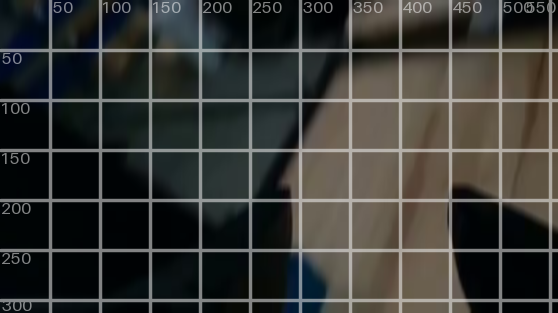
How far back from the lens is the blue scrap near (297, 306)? Roughly 1.7 ft
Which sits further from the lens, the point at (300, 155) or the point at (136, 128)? The point at (136, 128)
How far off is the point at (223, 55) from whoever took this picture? Roughly 12.0 ft
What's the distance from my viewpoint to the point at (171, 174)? Roughly 10.0 ft
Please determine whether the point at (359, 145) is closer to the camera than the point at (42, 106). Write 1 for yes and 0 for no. 1
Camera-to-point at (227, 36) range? Roughly 11.9 ft
